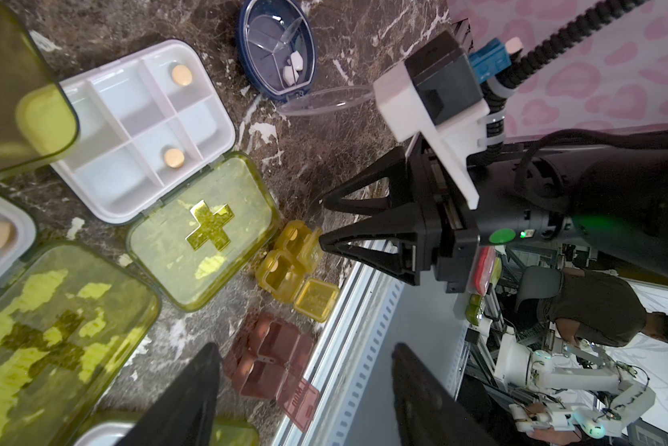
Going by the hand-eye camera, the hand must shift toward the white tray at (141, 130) up.
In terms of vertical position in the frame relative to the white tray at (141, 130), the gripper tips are further down.
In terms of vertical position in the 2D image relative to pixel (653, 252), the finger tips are further down.
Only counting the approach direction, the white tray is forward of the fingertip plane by 0.08 meters.
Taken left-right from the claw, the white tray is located 0.09 meters left.
